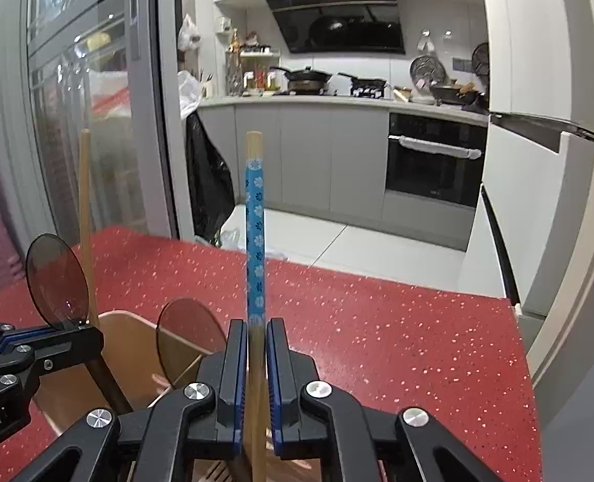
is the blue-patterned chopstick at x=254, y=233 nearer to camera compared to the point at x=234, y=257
Yes
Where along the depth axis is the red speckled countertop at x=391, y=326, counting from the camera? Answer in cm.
About 34.3 cm
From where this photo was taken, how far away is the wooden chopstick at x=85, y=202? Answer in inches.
About 5.4 in
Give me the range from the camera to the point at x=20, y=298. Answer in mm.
About 340 mm
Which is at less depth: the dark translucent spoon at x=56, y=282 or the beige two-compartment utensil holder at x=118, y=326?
The dark translucent spoon
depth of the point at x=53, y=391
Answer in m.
About 0.112 m
